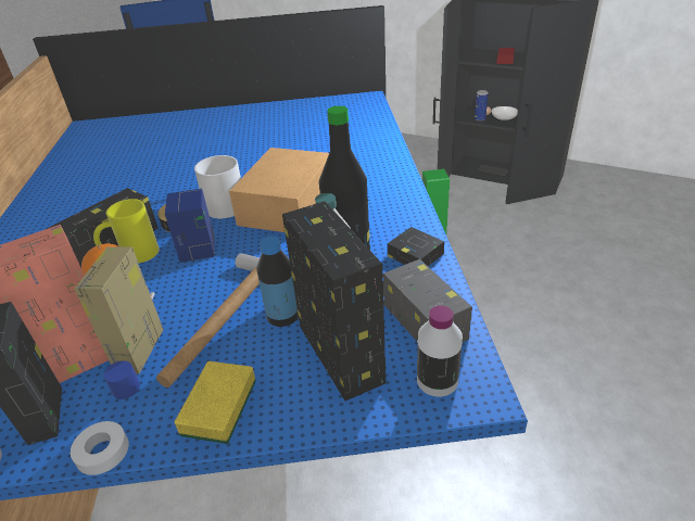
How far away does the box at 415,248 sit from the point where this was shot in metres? 0.96m.
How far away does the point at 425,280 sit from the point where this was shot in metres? 0.83m.
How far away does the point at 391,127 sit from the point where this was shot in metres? 1.44m.
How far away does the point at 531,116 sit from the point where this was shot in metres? 2.29m.
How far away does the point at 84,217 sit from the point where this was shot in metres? 1.02m.
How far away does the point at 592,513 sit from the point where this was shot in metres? 1.38m.
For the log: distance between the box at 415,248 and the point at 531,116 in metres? 1.60m.
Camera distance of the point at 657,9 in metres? 2.31m.
